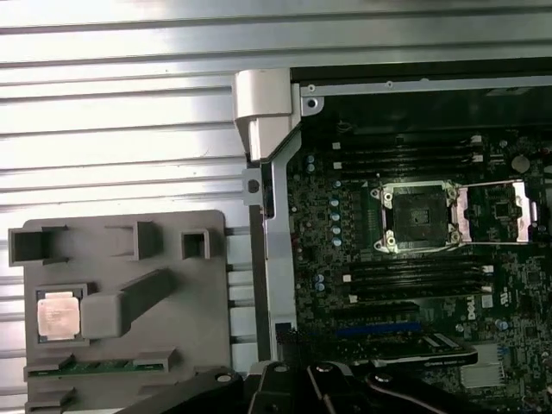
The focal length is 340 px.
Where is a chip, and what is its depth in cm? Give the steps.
Location: (58, 314)
Edges: (58, 292), (58, 340)
Size in pixels = 340 − 292 = 48 px
Physical size ≈ 5.0 cm
Distance = focal length × physical size ÷ size in pixels = 340 × 5.0 ÷ 48 = 35.4 cm
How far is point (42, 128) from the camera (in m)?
0.378
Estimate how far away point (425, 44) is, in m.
0.390
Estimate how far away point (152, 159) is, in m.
0.379
